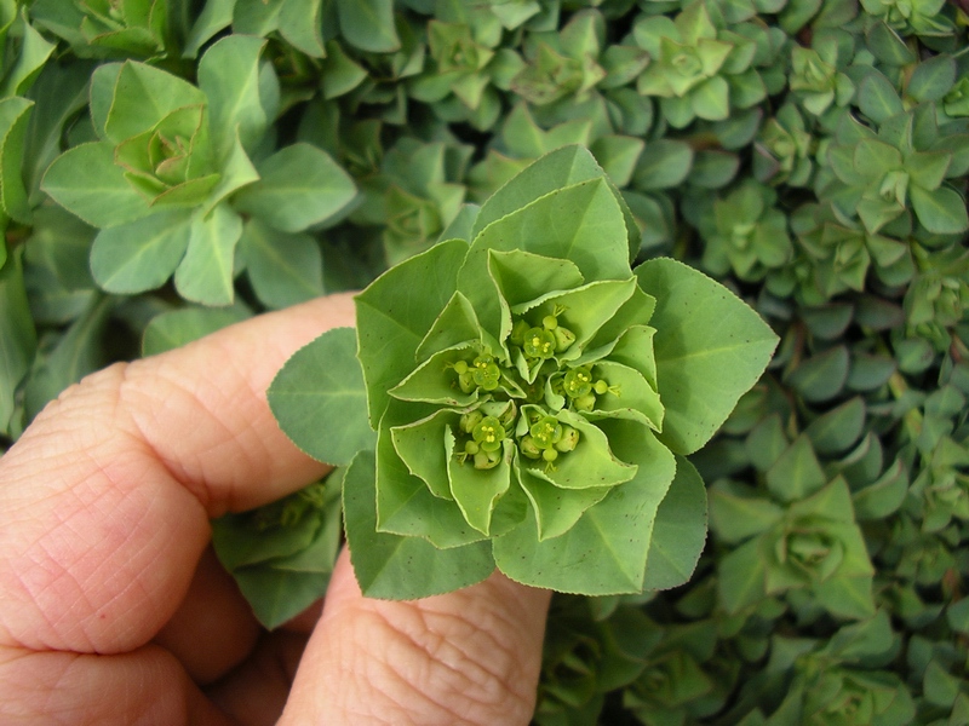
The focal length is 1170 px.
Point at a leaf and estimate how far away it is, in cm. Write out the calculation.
Location: (701, 351)
Edge pixels: (692, 269), (709, 438)
Size in pixels = √((709 − 692)² + (438 − 269)²) = 170 px
Actual size ≈ 1.6 cm
Distance = focal length × actual size ÷ size in pixels = 1170 × 1.6 ÷ 170 = 11.0 cm
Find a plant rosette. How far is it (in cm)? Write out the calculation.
Location: (527, 397)
Edge pixels: (345, 499), (727, 292)
Size in pixels = √((727 − 345)² + (499 − 292)²) = 434 px
Actual size ≈ 4.0 cm
Distance = focal length × actual size ÷ size in pixels = 1170 × 4.0 ÷ 434 = 10.8 cm
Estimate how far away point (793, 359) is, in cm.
15.3
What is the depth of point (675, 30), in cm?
14.2
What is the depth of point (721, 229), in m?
0.15
